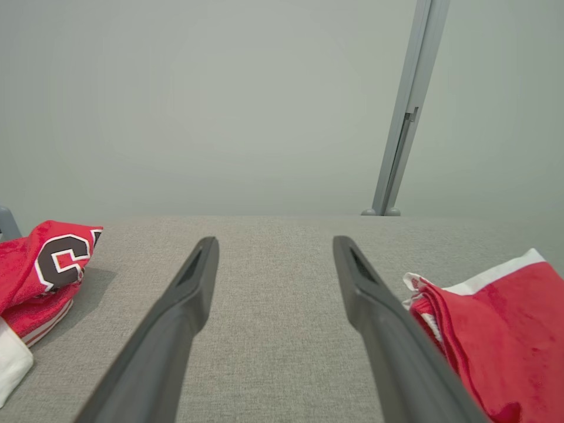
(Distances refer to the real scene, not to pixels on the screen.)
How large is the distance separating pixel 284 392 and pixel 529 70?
33.25 inches

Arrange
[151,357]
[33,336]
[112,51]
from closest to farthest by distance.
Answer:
[151,357]
[33,336]
[112,51]

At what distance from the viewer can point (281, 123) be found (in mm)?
667

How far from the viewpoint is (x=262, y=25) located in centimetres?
58.0

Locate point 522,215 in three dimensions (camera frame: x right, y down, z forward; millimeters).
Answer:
(706, 11, 823)

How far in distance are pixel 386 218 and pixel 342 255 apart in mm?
403

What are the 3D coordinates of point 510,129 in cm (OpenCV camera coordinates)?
(56.6, -20.4, 70.4)

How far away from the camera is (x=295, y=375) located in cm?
20.9

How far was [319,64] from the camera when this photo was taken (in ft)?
2.024

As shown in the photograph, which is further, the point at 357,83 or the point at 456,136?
the point at 456,136

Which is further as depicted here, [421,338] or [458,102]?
[458,102]

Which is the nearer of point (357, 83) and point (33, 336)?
point (33, 336)

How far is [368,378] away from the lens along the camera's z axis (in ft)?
0.685

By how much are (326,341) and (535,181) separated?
872 mm

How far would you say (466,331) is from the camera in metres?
0.202

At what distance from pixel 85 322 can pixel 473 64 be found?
830 millimetres

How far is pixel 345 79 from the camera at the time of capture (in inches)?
24.94

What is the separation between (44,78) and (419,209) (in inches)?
37.14

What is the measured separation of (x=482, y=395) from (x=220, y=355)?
17.9 cm

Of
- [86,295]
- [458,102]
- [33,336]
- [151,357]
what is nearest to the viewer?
[151,357]

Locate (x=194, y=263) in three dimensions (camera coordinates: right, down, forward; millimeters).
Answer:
(-28, 16, 90)

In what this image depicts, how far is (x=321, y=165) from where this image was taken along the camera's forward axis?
0.718m

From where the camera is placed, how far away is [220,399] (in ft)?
0.631
